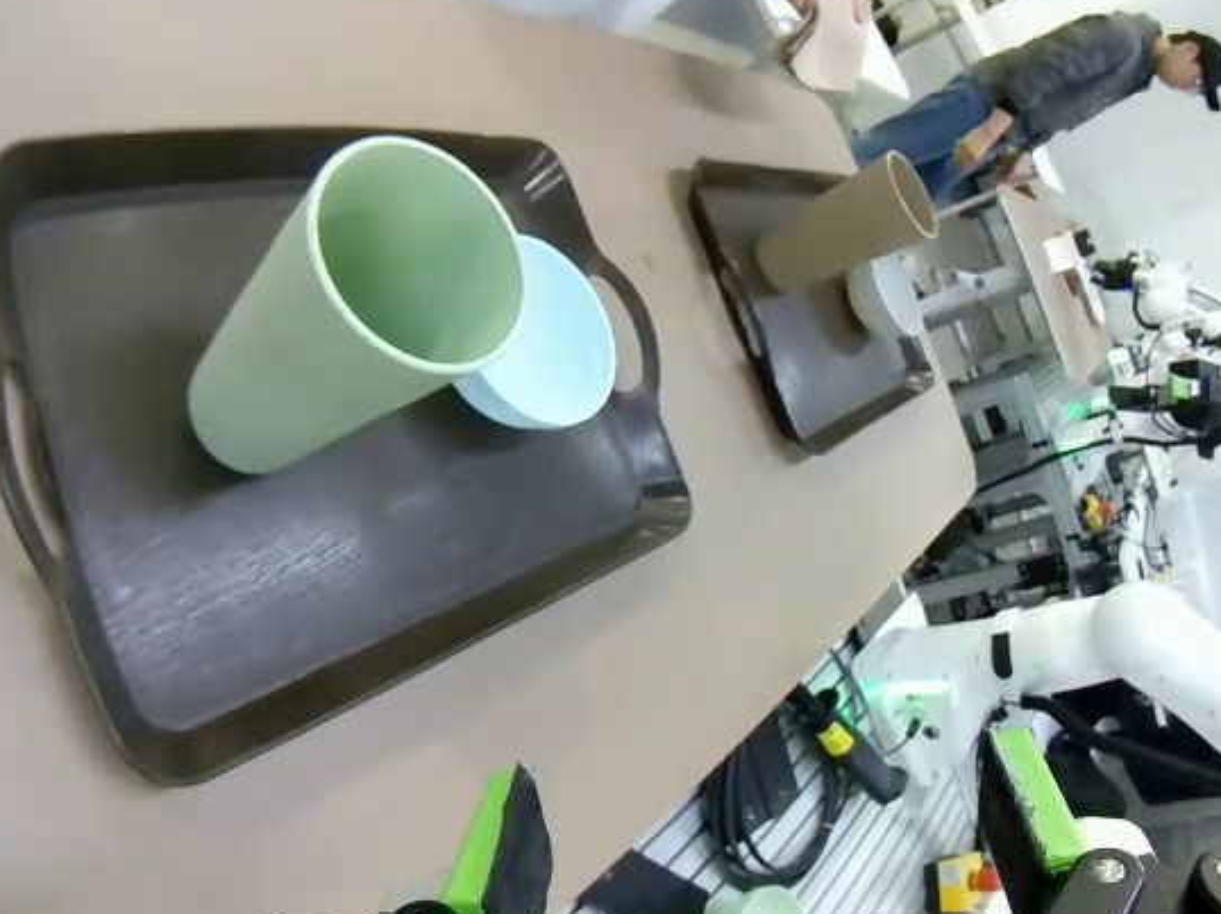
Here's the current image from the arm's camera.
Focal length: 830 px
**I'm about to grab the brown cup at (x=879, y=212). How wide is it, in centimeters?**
7.2

